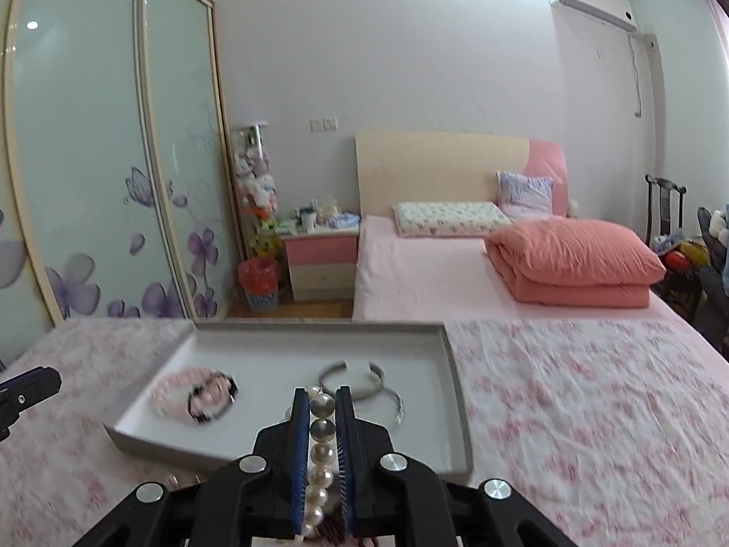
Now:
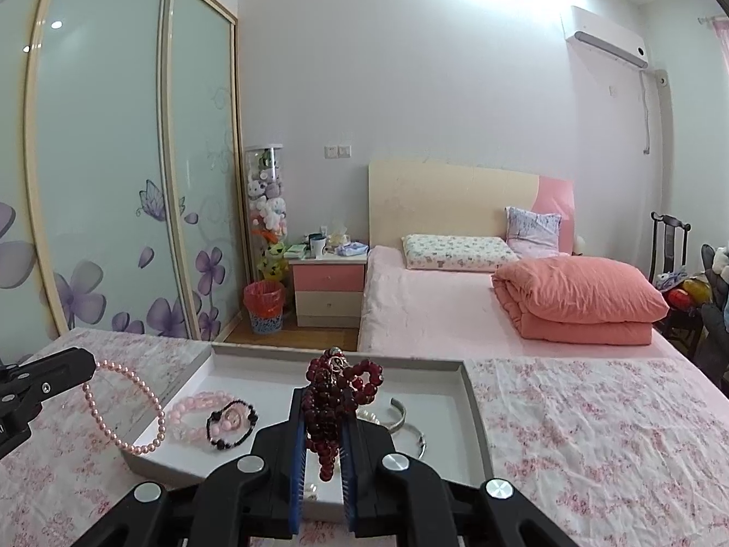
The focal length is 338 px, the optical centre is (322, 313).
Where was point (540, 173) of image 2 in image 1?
[530, 137]
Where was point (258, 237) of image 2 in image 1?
[249, 215]
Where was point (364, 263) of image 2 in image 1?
[356, 234]
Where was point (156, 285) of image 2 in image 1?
[149, 271]
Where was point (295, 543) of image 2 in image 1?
hidden
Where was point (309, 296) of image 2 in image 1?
[303, 270]
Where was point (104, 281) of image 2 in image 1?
[96, 272]
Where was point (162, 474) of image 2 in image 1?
[149, 451]
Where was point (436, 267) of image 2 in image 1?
[428, 234]
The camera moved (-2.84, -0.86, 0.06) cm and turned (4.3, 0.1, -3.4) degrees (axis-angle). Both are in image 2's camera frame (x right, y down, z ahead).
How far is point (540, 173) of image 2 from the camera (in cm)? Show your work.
In image 1: (530, 137)
Lens distortion: too large to triangulate
Depth by eye ≈ 184.4 cm
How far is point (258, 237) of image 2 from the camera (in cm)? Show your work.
In image 1: (249, 215)
Lens distortion: small
With the camera's turn undone = (249, 215) rotated by (-4.3, -0.1, 3.4) degrees = (255, 238)
Shift in x = 255 - 258 = -3 px, too small to triangulate
Depth by eye ≈ 223.2 cm
